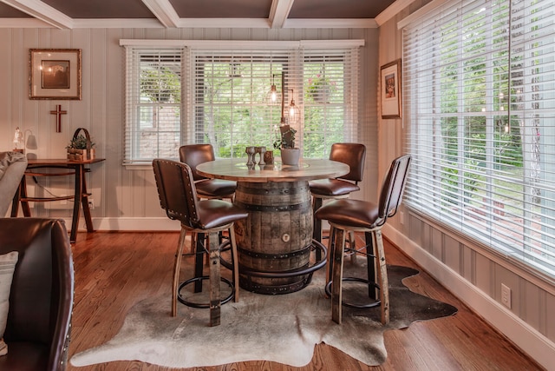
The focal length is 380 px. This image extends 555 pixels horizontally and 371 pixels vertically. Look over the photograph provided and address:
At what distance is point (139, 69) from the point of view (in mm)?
4262

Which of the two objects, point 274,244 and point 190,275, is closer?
point 274,244

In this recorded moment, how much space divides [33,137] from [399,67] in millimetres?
4022

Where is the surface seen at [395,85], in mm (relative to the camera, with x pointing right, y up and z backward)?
(1171, 994, -3760)

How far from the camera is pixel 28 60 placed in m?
4.21

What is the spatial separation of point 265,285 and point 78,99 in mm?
3155

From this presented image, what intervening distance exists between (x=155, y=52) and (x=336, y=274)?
132 inches

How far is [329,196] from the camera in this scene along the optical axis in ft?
10.2

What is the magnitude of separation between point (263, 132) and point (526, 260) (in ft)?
9.65

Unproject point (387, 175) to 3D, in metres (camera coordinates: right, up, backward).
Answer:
(0.61, 0.05, -2.10)

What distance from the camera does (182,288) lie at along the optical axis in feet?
9.03

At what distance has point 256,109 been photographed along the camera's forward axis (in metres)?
4.31

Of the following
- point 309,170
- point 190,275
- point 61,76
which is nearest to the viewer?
point 309,170

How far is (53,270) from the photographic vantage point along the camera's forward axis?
116 cm

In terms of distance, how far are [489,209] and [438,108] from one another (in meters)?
1.04

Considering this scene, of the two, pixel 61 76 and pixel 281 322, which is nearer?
pixel 281 322

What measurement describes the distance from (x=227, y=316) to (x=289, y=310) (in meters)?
0.39

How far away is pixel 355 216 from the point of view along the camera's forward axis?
2.18 metres

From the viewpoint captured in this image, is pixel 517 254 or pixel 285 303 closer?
pixel 517 254

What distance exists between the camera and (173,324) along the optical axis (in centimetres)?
221

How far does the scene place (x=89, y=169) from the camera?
4223 mm

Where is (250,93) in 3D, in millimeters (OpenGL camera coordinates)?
(-311, 1045, -4289)

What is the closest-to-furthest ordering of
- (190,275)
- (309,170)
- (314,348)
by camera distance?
(314,348) → (309,170) → (190,275)
